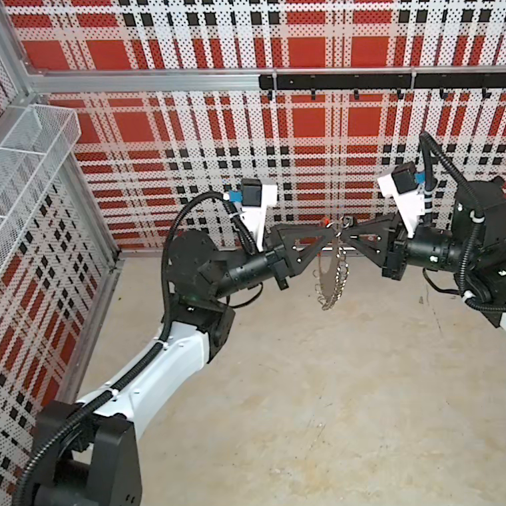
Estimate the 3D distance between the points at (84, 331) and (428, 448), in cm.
82.1
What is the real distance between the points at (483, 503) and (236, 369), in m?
0.54
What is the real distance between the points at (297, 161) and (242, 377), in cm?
49.6
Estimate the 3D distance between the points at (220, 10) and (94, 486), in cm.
78.3
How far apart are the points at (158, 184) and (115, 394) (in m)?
0.76
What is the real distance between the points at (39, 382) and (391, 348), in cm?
72.4
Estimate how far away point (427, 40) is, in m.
0.89
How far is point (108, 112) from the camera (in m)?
0.99
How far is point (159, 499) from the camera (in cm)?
85.9
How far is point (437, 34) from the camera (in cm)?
88.4
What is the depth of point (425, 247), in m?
0.66
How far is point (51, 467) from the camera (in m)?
0.46
